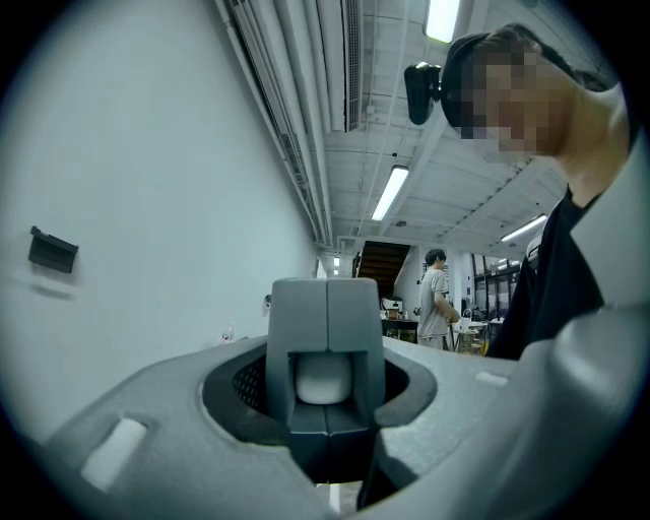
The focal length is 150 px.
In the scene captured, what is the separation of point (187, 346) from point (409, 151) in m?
2.77

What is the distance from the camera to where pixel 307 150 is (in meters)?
1.41

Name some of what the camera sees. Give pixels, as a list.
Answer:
- person (439, 296)

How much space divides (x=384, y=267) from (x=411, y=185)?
107.22 inches

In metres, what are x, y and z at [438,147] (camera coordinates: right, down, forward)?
(1.427, -1.327, 1.338)

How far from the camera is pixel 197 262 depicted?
30.21 inches

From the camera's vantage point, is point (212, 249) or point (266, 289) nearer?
point (212, 249)

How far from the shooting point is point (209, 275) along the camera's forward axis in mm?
872

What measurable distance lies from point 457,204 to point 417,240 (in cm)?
146.3

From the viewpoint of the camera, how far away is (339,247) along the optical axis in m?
4.11

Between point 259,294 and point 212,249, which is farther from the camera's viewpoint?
point 259,294

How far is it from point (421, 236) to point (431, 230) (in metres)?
0.33

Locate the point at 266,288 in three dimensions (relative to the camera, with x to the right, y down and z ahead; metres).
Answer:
(-0.606, 0.358, 1.676)

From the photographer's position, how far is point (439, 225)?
2957 millimetres

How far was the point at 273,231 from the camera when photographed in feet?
5.73

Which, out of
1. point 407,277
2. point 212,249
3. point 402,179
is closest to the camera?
point 212,249

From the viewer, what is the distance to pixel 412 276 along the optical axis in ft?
12.02

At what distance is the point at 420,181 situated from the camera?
192.8cm
